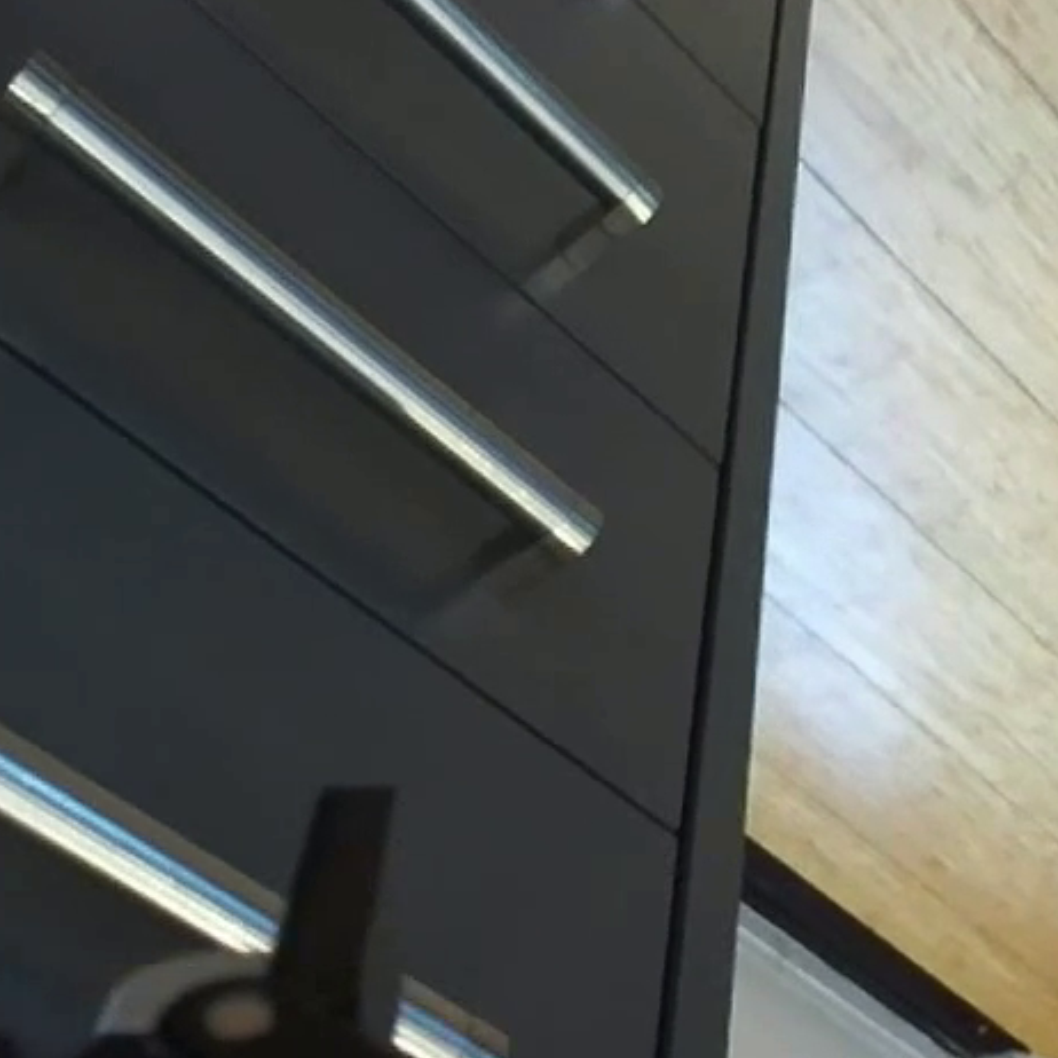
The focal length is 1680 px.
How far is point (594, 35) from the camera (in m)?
0.628
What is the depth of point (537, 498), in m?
0.424
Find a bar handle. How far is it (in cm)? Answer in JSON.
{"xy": [53, 106], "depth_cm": 37.7}
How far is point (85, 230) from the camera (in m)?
0.391
